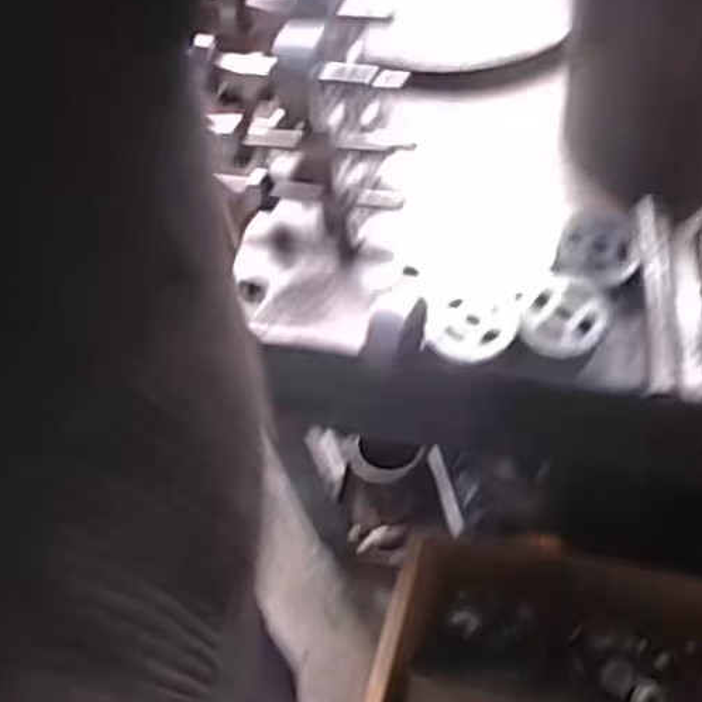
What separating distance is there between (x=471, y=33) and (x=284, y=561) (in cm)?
55.7

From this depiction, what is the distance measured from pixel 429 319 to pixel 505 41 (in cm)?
25.3

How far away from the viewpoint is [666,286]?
50.0 cm

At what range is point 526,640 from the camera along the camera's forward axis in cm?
78.6

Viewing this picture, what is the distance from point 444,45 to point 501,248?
16.0cm

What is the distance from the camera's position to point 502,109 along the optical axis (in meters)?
0.623

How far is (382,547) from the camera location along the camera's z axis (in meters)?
0.895

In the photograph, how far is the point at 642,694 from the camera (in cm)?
73.8

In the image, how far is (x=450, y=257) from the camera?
58.9 cm

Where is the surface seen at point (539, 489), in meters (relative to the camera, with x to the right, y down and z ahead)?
(0.192, 0.139, 0.863)

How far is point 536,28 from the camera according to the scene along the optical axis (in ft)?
2.079

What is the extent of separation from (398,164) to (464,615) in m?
0.456

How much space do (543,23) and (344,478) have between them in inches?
20.14

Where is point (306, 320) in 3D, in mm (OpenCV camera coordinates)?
(-26, -20, 551)

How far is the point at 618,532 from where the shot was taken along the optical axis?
855 mm

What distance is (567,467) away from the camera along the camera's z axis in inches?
34.90

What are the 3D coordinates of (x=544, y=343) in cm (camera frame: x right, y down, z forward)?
(11.1, -0.5, 48.4)
